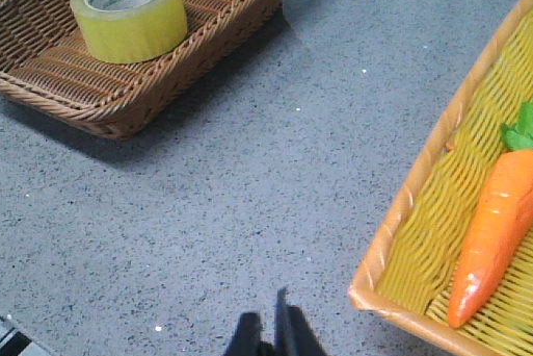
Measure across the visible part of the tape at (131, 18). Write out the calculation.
Actual size ≈ 10.5 cm
Opposite edges: (79, 27), (182, 2)
Size in pixels = sqrt((182 - 79)^2 + (27 - 2)^2) = 106 px
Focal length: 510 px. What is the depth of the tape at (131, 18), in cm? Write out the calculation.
Distance from the camera = focal length * actual size / size in pixels = 510 * 10.5 / 106 = 50.5 cm
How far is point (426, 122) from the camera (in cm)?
44.9
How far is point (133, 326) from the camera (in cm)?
34.3
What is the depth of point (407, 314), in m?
0.251
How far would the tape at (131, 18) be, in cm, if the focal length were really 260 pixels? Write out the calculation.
Distance from the camera = focal length * actual size / size in pixels = 260 * 10.5 / 106 = 25.8 cm
